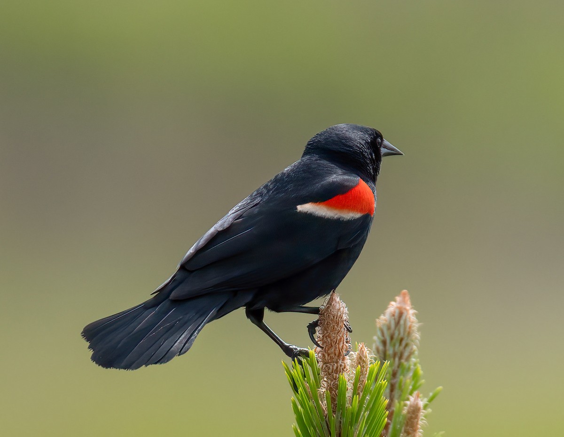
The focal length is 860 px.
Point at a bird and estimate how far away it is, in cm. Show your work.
Location: (260, 254)
Edges: (106, 367), (397, 151)
Span in pixels = sqrt((397 - 106)^2 + (367 - 151)^2) = 362 px
True span ≈ 21.8 cm
Distance from the camera = focal length * true span / span in pixels = 860 * 21.8 / 362 = 51.8 cm
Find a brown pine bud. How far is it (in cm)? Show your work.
Location: (332, 345)
Edges: (333, 291), (333, 411)
Span in pixels = 411 - 291 = 120 px
True span ≈ 5.7 cm
Distance from the camera = focal length * true span / span in pixels = 860 * 5.7 / 120 = 40.9 cm
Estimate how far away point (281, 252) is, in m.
0.507
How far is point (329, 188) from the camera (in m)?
0.539
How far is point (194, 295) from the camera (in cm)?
48.7
